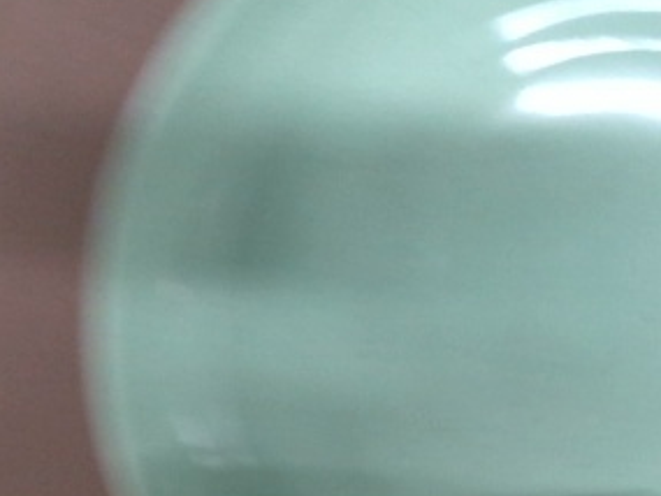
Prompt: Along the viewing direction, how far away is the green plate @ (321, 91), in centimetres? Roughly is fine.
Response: About 17 cm.

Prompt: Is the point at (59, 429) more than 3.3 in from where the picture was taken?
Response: Yes.

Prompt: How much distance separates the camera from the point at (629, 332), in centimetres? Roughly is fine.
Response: About 17 cm.

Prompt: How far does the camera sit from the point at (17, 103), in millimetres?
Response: About 196 mm.

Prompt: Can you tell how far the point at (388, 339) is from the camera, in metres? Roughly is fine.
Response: About 0.18 m.

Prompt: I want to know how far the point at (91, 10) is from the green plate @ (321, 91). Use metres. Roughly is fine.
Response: About 0.05 m.

